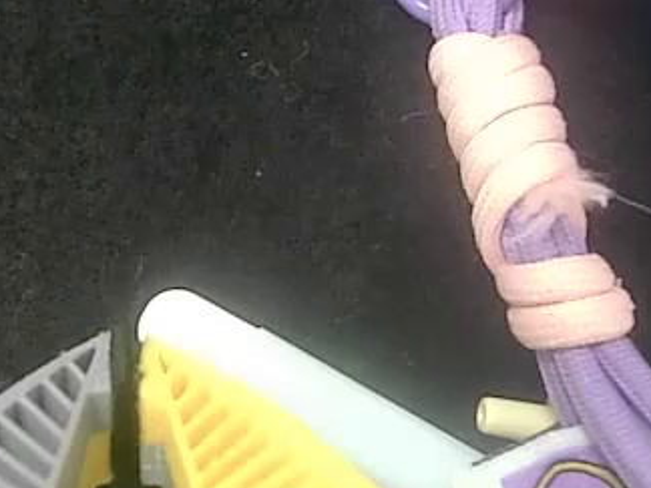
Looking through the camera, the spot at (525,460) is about 13.0 centimeters away.
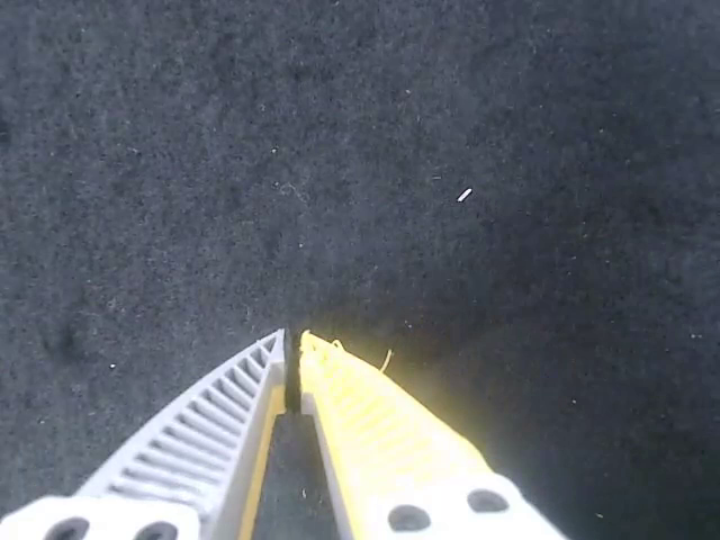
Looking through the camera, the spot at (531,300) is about 13.2 centimeters away.
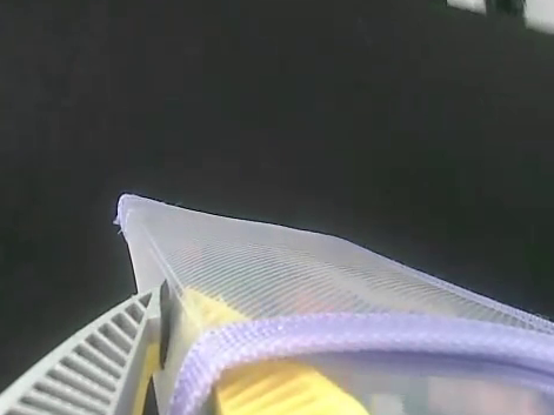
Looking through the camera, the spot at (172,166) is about 32.6 centimeters away.
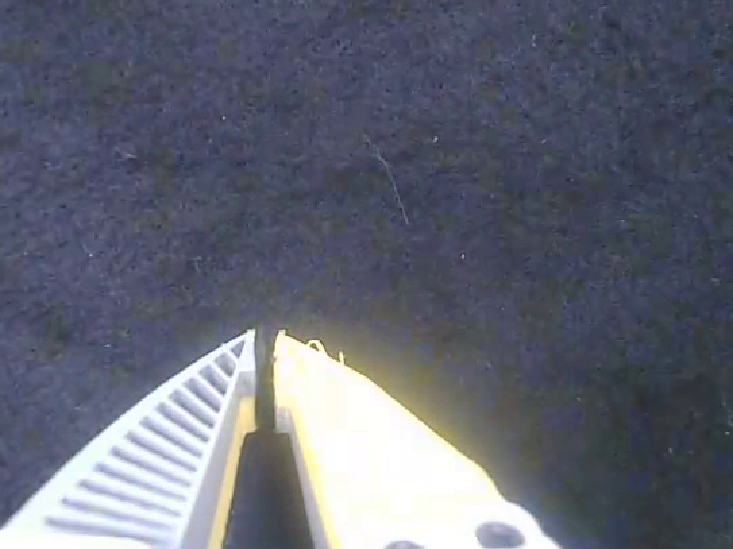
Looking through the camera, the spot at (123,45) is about 15.0 centimeters away.
